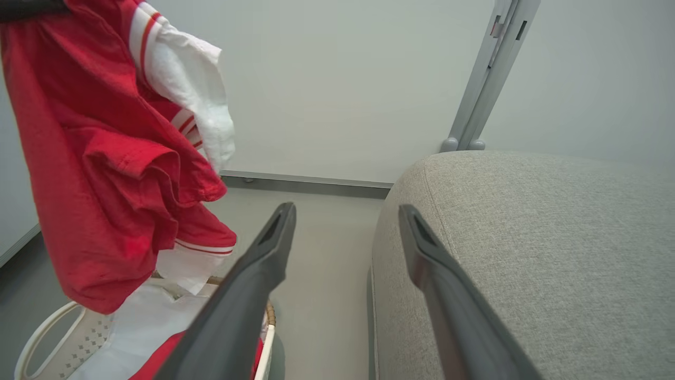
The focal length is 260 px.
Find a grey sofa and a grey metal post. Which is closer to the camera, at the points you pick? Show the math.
Grey sofa: at (527, 253), depth ~ 23.2 cm
Grey metal post: at (488, 73), depth ~ 56.5 cm
Compare the depths: 23.2 < 56.5
Closer to the camera: grey sofa
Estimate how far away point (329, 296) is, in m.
0.557
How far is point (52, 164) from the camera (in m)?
0.174
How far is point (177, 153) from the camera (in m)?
0.204
